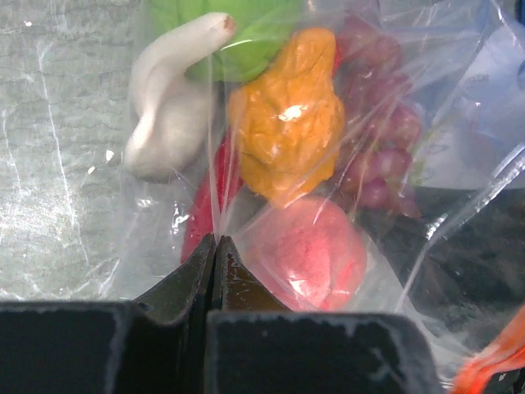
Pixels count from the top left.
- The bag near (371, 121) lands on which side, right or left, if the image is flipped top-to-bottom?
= right
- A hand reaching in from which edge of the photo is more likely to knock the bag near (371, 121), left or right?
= right
